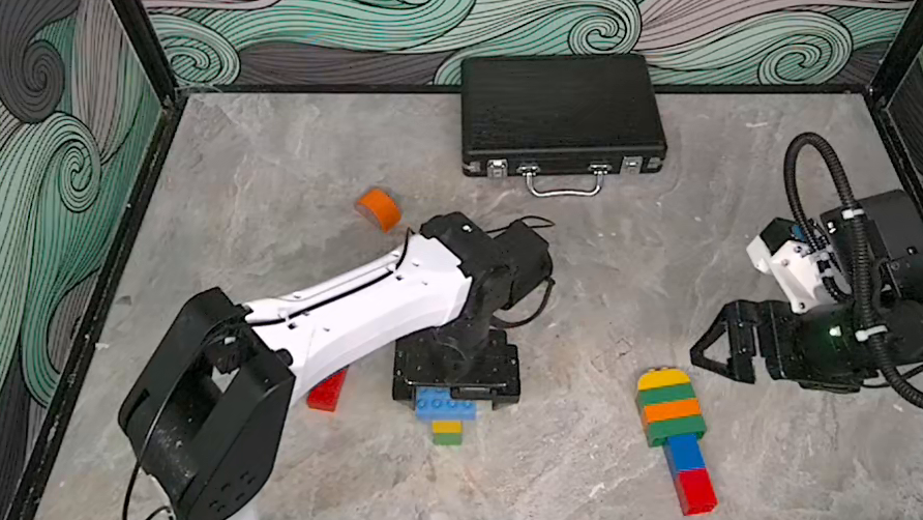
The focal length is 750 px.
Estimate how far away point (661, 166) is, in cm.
111.6
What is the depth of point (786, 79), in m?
1.272
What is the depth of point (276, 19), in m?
1.171
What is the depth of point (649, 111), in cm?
114.2
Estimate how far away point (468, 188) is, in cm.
111.5
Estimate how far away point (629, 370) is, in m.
0.925
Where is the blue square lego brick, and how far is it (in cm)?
(685, 455), 84.2 cm
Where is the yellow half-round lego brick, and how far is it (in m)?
(656, 376), 0.888 m
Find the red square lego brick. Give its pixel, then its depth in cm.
(696, 494), 81.3 cm
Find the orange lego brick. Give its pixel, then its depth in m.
(654, 412), 0.873 m
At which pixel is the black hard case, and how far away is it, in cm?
(562, 120), 122.7 cm
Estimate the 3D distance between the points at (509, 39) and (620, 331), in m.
0.499
